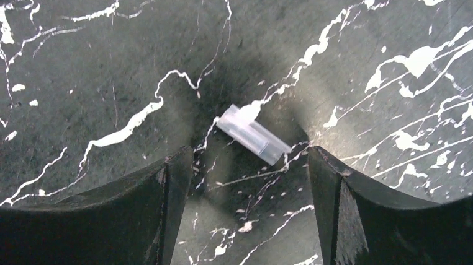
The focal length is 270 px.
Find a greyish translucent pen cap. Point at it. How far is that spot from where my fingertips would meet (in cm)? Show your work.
Where the fingertips would meet: pixel (249, 151), depth: about 14.9 cm
Greyish translucent pen cap: pixel (242, 128), depth: about 15.4 cm
Forward = object depth - fingertip depth = 15.4 - 14.9 = 0.5 cm
Right of the fingertips: about -0.4 cm
Down from the fingertips: about -1.2 cm
Straight-line distance = sqrt(forward^2 + right^2 + down^2) = sqrt(0.5^2 + (-0.4)^2 + (-1.2)^2) = 1.4 cm
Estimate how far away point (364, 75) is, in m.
0.157
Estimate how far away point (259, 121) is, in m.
0.158
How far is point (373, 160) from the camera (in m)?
0.162
